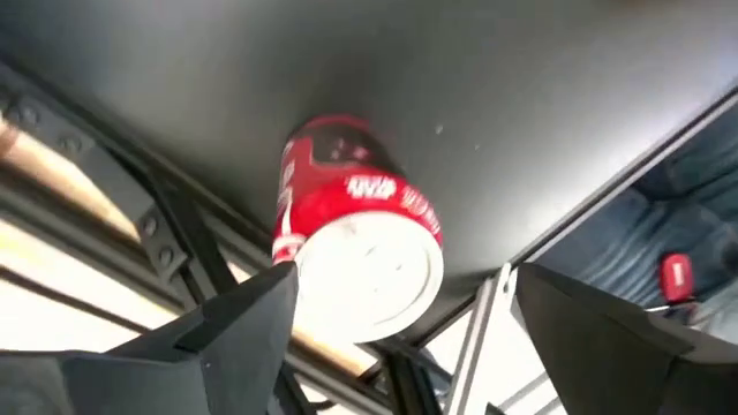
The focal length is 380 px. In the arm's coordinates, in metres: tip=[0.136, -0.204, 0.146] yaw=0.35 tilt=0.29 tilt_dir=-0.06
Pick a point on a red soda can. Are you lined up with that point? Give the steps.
Red soda can: at (352, 225)
Where the gripper would land: (382, 234)
Gap right in the picture ≈ -0.011 m
Gap up in the picture ≈ 0.005 m
Picture right, in the arm's axes = (cos(yaw), sin(yaw)) = (cos(0.35), sin(0.35)) = (0.939, 0.343)
Picture up, in the arm's axes = (-sin(yaw), cos(yaw)) = (-0.343, 0.939)
Move = gap right × picture right + gap up × picture up = -0.011 × (0.939, 0.343) + 0.005 × (-0.343, 0.939) = (-0.012, 0.001) m
New position = tip + move = (0.136, -0.204) + (-0.012, 0.001) = (0.124, -0.203) m
Length of the move = √((-0.012)² + 0.001²) = 0.012 m
Lined up (within 0.02 m)? 0.012 < 0.02, so yes
